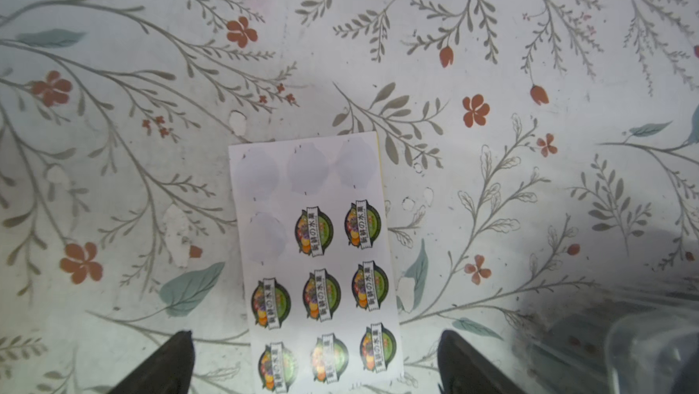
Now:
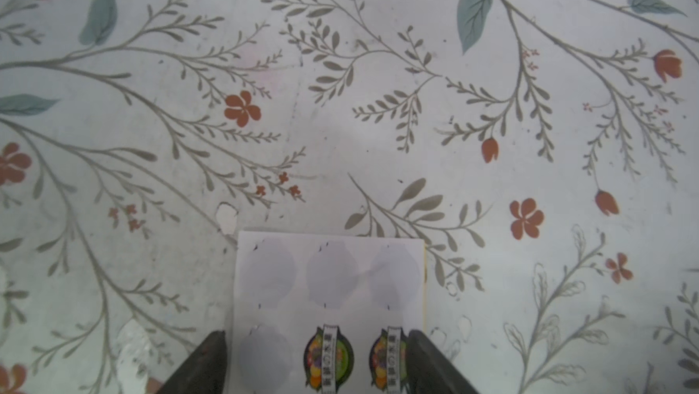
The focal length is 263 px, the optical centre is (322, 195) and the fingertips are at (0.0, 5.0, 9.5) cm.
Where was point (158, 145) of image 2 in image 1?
[175, 66]
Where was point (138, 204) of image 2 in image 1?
[165, 115]
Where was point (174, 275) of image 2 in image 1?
[201, 169]
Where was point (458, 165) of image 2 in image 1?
[421, 70]
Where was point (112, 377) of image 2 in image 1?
[162, 247]
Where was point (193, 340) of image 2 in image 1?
[221, 217]
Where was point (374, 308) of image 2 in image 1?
[344, 188]
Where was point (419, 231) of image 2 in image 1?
[391, 124]
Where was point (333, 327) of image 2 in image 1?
[314, 208]
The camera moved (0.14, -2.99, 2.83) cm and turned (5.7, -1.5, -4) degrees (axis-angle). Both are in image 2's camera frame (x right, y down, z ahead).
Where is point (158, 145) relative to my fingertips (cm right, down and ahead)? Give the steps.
Match in image 1: (175, 66)
Lens distortion: small, but non-square pixels can throw off triangulation
Depth by eye ≈ 9.9 cm
Right of the camera = (x - centre x) * depth / focal length = (158 - 322) * 9.9 / 263 = -6.2 cm
Down from the camera = (y - centre y) * depth / focal length = (145 - 195) * 9.9 / 263 = -1.9 cm
From the fingertips = (right, down, depth) - fingertips = (-6.2, -1.9, 9.9) - (0.0, 5.0, 9.5) = (-6.2, -6.9, 0.4) cm
If I closed now, would that point be between the fingertips? no
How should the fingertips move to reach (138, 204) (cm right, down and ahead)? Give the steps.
Match in image 1: (165, 115)
Lens distortion: small, but non-square pixels can throw off triangulation
Depth by eye ≈ 9.7 cm
Right of the camera = (x - centre x) * depth / focal length = (138 - 322) * 9.7 / 263 = -6.8 cm
Down from the camera = (y - centre y) * depth / focal length = (204 - 195) * 9.7 / 263 = 0.3 cm
From the fingertips = (right, down, depth) - fingertips = (-6.8, 0.3, 9.7) - (0.0, 5.0, 9.5) = (-6.8, -4.7, 0.2) cm
If I closed now, would that point be between the fingertips? no
